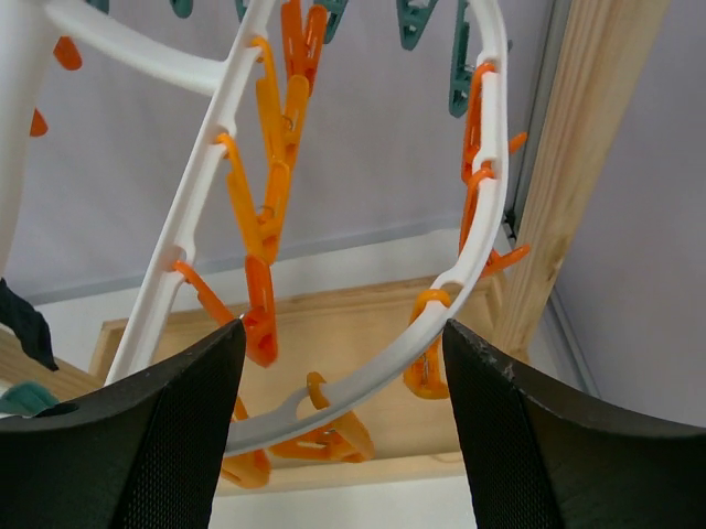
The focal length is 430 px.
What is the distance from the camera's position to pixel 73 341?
2.231ft

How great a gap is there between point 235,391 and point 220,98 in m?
0.12

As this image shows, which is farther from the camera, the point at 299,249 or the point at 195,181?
the point at 299,249

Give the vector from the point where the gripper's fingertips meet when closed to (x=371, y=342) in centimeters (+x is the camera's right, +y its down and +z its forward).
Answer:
(2.8, 8.0, 43.7)

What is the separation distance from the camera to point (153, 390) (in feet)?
0.28

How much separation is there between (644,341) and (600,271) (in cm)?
9.4

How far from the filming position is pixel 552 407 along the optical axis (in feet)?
0.25

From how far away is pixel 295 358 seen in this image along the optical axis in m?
0.59

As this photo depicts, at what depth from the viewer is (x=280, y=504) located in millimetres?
498

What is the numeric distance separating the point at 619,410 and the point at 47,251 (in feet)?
2.62

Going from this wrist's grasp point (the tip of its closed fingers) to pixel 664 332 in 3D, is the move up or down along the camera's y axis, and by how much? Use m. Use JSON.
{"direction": "down", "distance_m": 0.037}

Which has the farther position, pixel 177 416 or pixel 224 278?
pixel 224 278

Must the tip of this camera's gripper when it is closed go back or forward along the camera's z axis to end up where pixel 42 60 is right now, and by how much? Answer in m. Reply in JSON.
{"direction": "forward", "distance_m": 0.024}

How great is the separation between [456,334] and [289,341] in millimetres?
498

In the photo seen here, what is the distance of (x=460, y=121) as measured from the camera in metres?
0.55

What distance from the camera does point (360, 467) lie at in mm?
462

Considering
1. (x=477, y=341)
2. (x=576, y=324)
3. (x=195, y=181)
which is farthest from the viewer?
(x=576, y=324)

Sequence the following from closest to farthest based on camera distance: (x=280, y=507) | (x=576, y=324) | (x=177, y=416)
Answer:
(x=177, y=416) < (x=280, y=507) < (x=576, y=324)

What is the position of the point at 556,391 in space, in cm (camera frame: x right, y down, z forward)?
(4.2, 2.5, 8.8)

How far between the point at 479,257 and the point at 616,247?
0.36m

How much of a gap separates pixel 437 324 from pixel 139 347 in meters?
0.10

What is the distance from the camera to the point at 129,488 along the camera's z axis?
2.72 inches

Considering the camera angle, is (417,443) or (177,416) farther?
(417,443)

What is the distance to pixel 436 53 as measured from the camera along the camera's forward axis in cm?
47.9

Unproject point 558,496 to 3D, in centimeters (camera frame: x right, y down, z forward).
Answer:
(3.3, 3.6, 6.8)

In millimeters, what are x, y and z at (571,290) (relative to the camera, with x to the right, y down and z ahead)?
(287, 29, 563)

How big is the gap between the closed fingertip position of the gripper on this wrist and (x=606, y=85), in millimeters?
168
